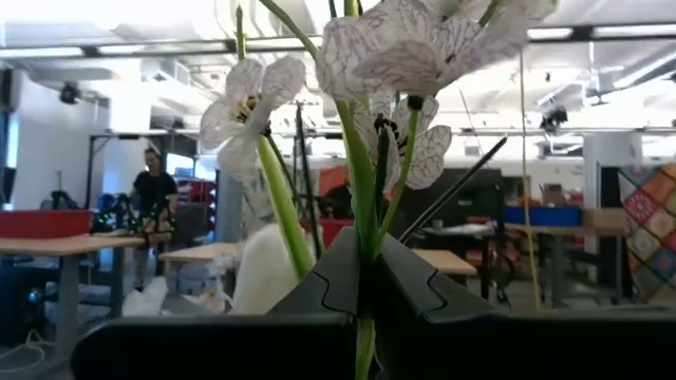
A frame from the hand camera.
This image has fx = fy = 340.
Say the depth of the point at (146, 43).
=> The depth is 2.9m.
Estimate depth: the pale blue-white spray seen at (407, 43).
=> About 0.1m.
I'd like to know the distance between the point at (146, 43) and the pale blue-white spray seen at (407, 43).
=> Looks like 3.4m.
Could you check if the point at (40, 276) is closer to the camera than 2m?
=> nope
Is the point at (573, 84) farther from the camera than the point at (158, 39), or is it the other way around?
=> Looks like the point at (573, 84).
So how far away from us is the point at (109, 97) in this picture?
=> 4.3m.
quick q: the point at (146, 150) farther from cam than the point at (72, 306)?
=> yep
